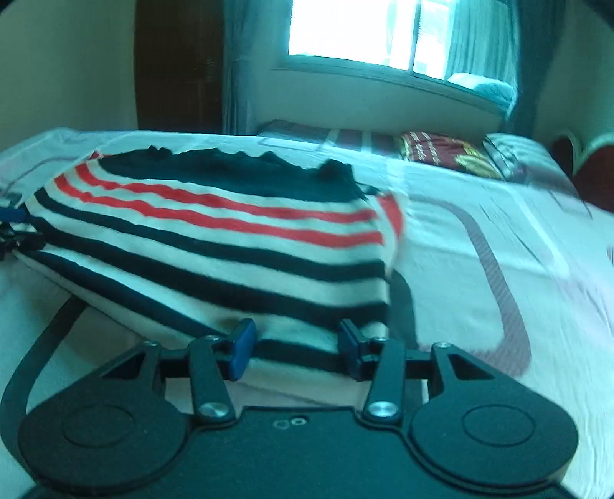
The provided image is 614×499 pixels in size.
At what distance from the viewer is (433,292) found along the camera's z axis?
0.702ft

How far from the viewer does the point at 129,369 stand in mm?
75

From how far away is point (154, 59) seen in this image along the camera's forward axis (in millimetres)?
1585

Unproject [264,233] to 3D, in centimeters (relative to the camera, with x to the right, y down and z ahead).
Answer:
(-3.2, -2.4, 22.9)

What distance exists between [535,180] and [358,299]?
57.25 inches

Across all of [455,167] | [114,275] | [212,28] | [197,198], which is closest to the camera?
[114,275]

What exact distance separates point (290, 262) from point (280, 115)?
6.106 feet

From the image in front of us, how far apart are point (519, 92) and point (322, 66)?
1359 mm

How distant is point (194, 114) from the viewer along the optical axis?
1.834 m

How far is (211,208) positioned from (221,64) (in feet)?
6.347

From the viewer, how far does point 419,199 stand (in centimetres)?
33.9

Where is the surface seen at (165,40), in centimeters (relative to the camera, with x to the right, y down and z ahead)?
(-104.8, -168.0, 149.1)

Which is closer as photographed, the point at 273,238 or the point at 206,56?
the point at 273,238

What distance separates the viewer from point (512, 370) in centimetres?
15.5

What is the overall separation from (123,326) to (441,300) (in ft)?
0.777

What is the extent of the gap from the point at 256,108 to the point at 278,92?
19.1 cm

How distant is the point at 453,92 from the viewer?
1.482 meters

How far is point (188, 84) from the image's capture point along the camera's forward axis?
66.63 inches

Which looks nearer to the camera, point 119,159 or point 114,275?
point 114,275

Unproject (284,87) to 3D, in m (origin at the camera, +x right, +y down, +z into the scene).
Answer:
(-0.127, -1.164, 1.652)

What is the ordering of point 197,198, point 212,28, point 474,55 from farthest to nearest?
point 474,55 → point 212,28 → point 197,198

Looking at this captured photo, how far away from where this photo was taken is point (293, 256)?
0.690 ft
